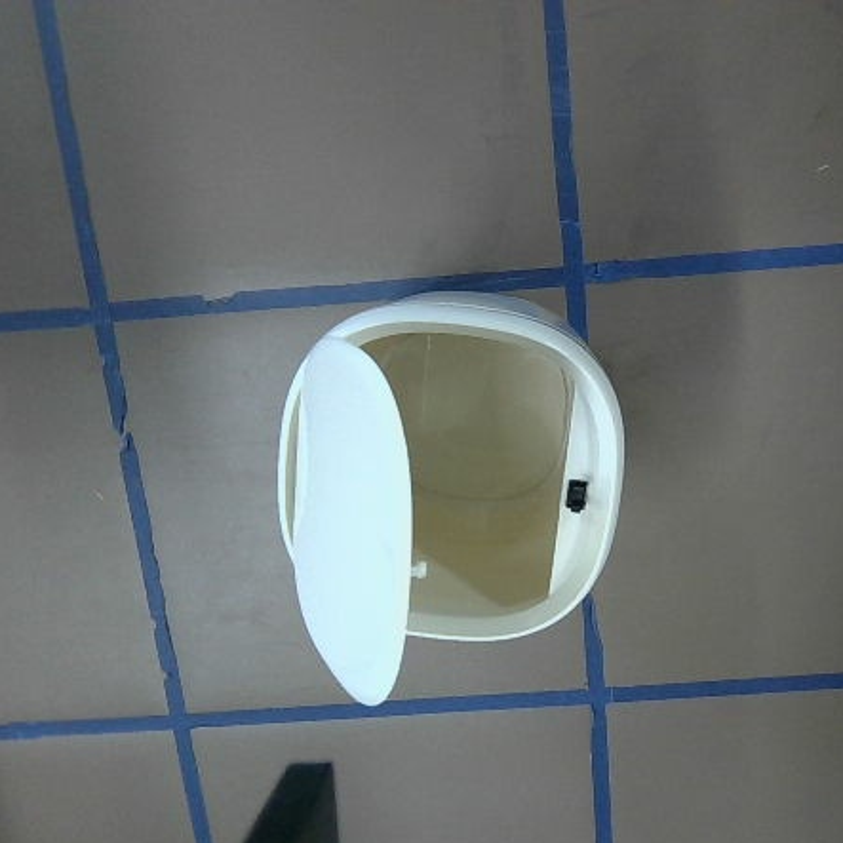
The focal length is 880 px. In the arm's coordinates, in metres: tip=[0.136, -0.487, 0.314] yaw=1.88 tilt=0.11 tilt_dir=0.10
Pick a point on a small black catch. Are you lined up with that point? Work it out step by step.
Small black catch: pixel (575, 499)
Going straight down, the gripper lands at: (576, 513)
Gap right in the picture ≈ -0.001 m
Gap up in the picture ≈ 0.007 m
Picture right, in the arm's axes = (cos(yaw), sin(yaw)) = (cos(1.88), sin(1.88)) = (-0.304, 0.953)
Picture up, in the arm's axes = (-sin(yaw), cos(yaw)) = (-0.953, -0.304)
Move = gap right × picture right + gap up × picture up = -0.001 × (-0.304, 0.953) + 0.007 × (-0.953, -0.304) = (-0.006, -0.003) m
New position = tip + move = (0.136, -0.487) + (-0.006, -0.003) = (0.130, -0.490) m
Length of the move = √((-0.006)² + (-0.003)²) = 0.007 m
Lined up (within 0.02 m)? 0.007 < 0.02, so yes
